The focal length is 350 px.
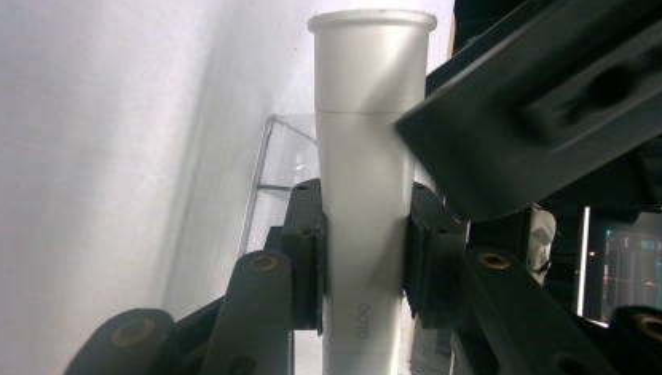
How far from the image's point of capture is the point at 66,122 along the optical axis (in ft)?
0.373

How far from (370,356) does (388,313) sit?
0.54 inches

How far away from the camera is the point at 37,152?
0.108 m

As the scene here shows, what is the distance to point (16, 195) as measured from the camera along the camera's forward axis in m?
0.104

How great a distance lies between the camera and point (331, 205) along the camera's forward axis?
0.083 m

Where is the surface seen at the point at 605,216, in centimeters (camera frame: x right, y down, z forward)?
(134.0, 14.0, 169.1)

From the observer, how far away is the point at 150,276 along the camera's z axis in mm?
143

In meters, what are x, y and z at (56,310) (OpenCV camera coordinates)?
(-0.093, 0.042, 0.115)

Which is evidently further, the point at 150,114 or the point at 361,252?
the point at 150,114

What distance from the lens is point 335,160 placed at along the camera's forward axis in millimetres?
79

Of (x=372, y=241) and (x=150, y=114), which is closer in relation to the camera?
(x=372, y=241)

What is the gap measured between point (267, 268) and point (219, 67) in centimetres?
12.7

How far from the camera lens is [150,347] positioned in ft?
0.169

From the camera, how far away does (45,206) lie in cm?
11.1

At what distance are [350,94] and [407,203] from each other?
0.029m

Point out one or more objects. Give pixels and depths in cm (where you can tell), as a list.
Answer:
- white tube (366, 157): 7.6 cm
- clear box (279, 174)

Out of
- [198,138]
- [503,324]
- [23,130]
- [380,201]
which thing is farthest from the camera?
[198,138]
